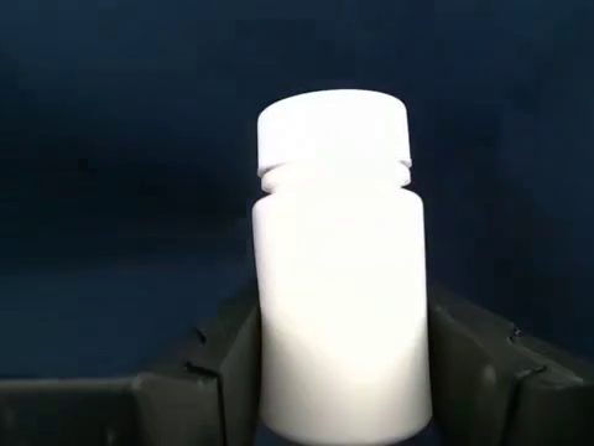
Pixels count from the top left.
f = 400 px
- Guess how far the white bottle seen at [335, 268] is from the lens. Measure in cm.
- About 7.9 cm
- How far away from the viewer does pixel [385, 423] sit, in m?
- About 0.076 m
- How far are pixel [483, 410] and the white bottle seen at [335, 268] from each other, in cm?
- About 3.5 cm
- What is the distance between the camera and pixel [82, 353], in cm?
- About 23.5 cm
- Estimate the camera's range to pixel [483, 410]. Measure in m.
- About 0.068 m
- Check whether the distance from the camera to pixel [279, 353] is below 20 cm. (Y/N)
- Y
